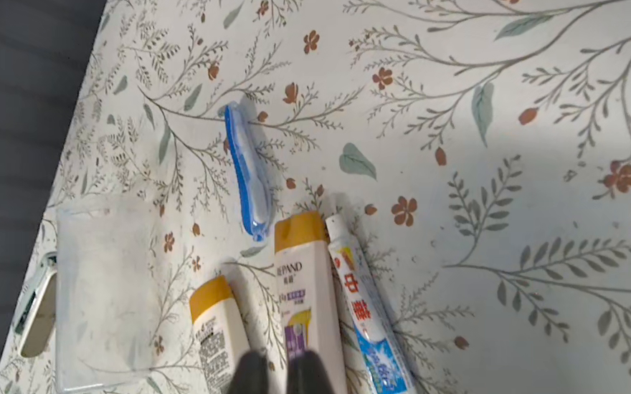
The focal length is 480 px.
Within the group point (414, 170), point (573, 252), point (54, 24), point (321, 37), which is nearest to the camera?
point (573, 252)

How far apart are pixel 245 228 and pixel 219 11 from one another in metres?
0.198

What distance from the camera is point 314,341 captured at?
0.297 metres

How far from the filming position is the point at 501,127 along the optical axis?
26.4 cm

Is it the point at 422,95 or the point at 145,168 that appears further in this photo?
the point at 145,168

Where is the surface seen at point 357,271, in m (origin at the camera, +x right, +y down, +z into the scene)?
(0.023, 0.038, 0.294)

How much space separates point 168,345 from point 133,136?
0.683ft

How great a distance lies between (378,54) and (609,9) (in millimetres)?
131

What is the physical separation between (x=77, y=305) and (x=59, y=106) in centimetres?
35.1

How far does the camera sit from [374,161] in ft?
1.024

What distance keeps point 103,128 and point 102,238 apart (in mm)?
162

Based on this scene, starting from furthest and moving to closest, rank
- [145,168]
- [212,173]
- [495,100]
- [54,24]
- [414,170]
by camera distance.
1. [54,24]
2. [145,168]
3. [212,173]
4. [414,170]
5. [495,100]

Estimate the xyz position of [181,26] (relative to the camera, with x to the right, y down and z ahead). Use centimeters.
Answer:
(-14.2, -16.8, 47.8)

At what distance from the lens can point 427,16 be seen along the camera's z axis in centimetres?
29.6

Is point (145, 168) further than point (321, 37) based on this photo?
Yes

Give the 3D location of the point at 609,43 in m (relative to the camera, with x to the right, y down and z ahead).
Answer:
(0.141, -0.070, 0.234)

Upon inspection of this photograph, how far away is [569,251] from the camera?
0.240m

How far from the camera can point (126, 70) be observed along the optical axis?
0.539 m

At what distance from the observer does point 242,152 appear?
37.2 centimetres

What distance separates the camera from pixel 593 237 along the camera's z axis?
235 mm

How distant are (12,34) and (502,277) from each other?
63.8 cm

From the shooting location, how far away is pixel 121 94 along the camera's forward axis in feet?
1.773

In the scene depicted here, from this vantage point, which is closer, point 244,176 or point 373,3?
point 373,3
